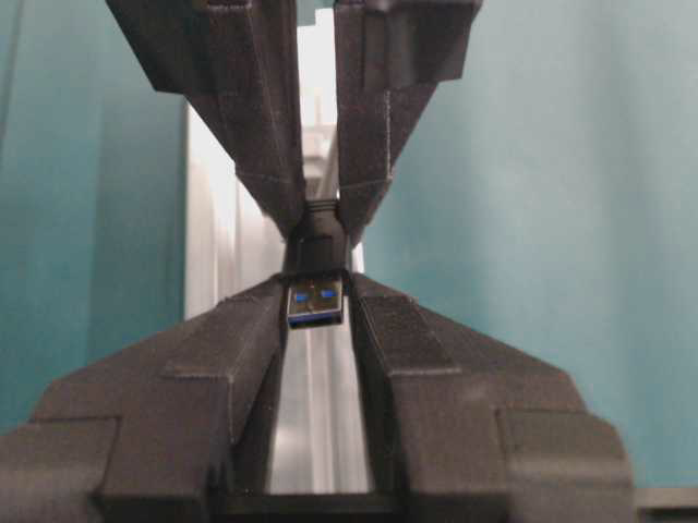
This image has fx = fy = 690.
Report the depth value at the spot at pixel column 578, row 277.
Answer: 248 mm
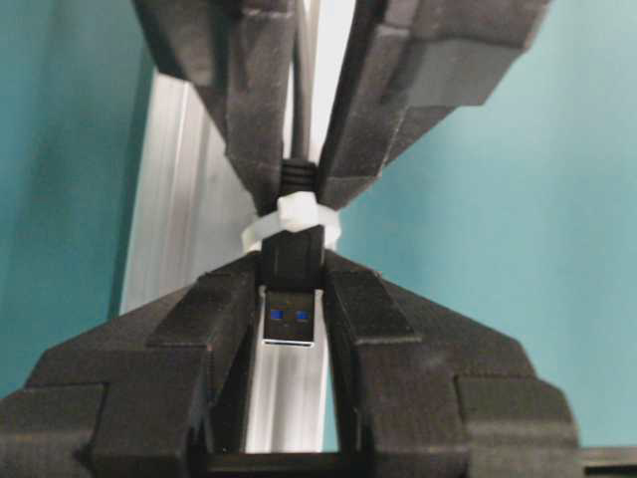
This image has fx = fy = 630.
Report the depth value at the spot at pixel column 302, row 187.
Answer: 149 mm
